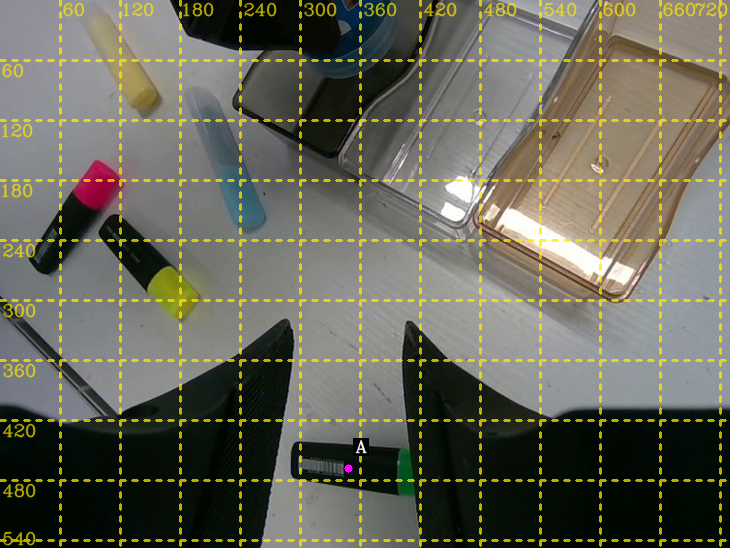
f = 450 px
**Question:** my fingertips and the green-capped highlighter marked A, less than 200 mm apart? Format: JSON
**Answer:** {"value": true}

